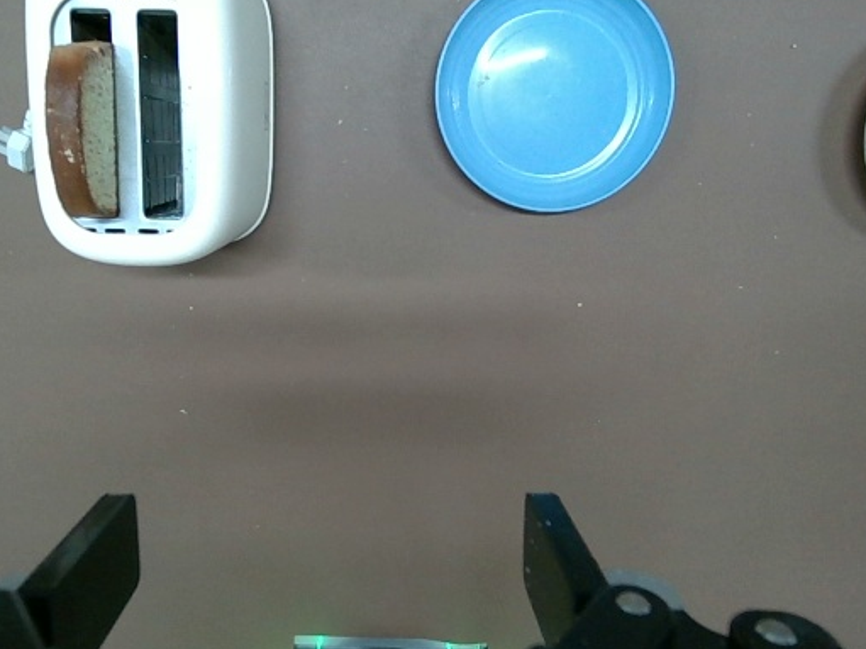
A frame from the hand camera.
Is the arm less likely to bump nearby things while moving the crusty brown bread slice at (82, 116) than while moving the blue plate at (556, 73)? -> yes
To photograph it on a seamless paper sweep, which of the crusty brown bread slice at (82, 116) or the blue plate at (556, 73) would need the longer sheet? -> the blue plate
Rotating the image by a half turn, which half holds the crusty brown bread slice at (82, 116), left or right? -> right
